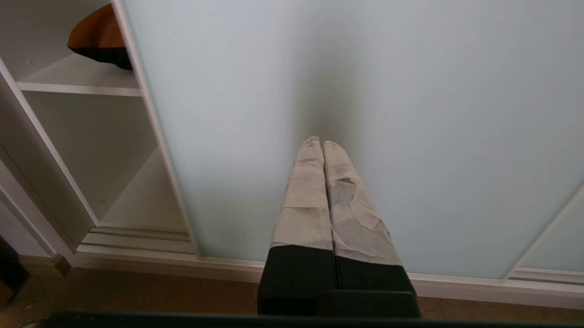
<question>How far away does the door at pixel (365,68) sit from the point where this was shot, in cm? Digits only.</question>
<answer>45.0</answer>
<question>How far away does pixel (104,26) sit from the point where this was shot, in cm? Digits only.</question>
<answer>57.9</answer>
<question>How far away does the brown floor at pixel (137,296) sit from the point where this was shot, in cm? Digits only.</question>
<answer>78.3</answer>
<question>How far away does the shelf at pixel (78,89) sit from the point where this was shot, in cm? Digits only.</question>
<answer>60.3</answer>
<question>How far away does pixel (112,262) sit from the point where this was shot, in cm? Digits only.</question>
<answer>82.3</answer>
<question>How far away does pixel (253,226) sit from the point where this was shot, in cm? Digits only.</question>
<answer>69.6</answer>
